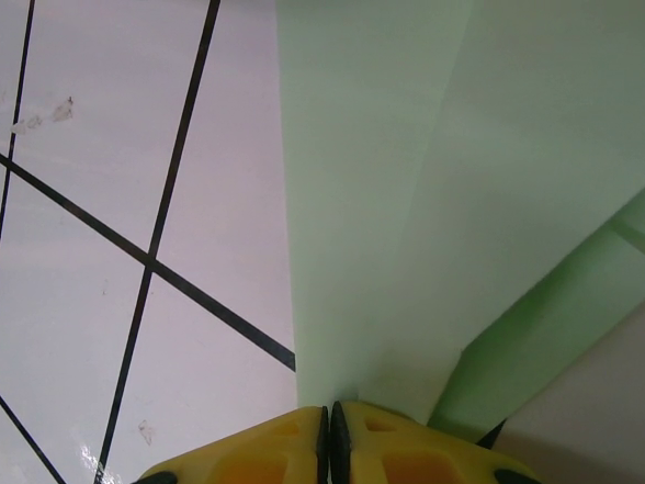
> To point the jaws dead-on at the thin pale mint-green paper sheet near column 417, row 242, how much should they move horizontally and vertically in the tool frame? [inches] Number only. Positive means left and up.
-0.6, +1.6
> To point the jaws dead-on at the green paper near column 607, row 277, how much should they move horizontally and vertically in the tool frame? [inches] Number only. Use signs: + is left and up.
-1.6, +1.7
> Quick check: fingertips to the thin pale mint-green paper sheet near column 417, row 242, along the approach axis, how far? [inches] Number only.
0.3
